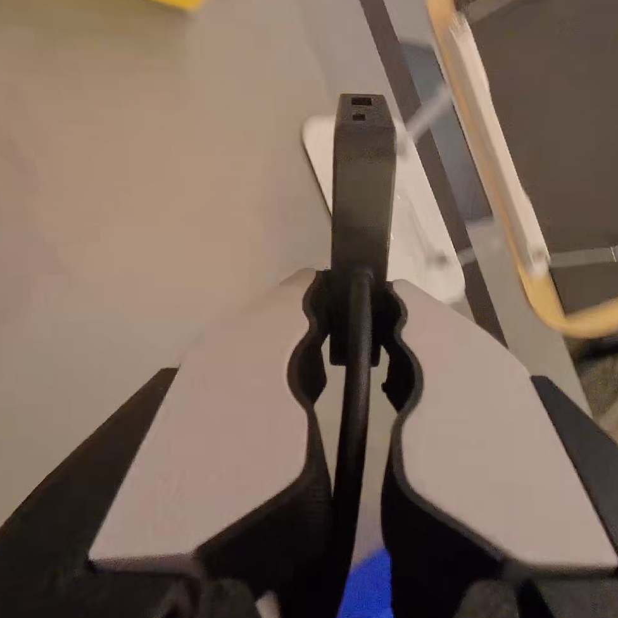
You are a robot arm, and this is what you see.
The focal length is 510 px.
How far is point (468, 498) from where the picture was taken? Reply in plain English.
68 millimetres, roughly.
From the camera, how far is point (256, 159)? Reply in plain English.
The depth is 479 millimetres.
How far do you reckon point (59, 137) is from point (613, 7)? Reply in plain English.
approx 436 millimetres
distance from camera to point (613, 7)? Reply in plain English.
Approximately 391 millimetres.
Report the depth value at point (194, 426). Reply in plain English.
Point (194, 426) sits about 83 millimetres away.
Find the distance between point (296, 80) and point (194, 426). Reply in plain English.
I get 515 millimetres.
What depth would a depth sensor at the camera report for point (59, 137)? Reply in plain English.
About 386 millimetres.
Say which is more distant from the camera: point (442, 138) or point (296, 80). Reply in plain English.
point (442, 138)
